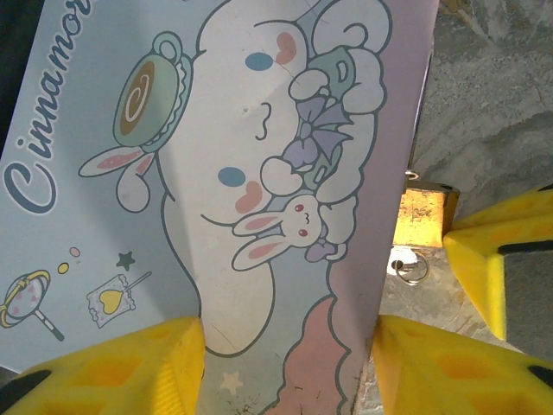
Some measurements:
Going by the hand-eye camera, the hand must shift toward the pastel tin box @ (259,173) up.
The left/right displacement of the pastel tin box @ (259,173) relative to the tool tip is 0.2in left.
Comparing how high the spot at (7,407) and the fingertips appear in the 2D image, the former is lower.
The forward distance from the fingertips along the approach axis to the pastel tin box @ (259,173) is 0.5in.
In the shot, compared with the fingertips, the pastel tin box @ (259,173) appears higher.
